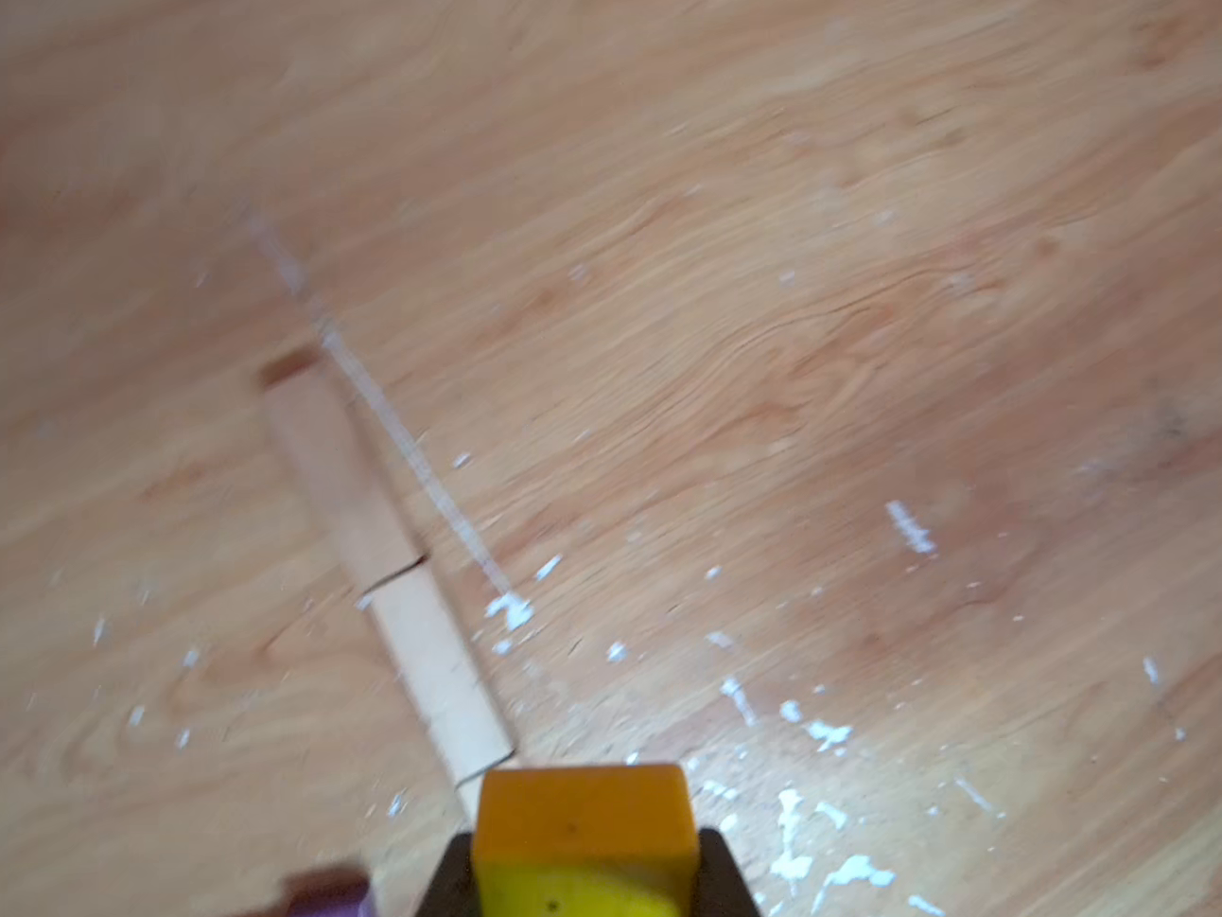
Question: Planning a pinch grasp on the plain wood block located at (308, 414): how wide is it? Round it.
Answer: approx. 0.03 m

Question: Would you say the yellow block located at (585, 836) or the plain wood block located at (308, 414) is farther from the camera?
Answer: the plain wood block

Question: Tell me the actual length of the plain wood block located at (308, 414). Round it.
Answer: approx. 0.08 m

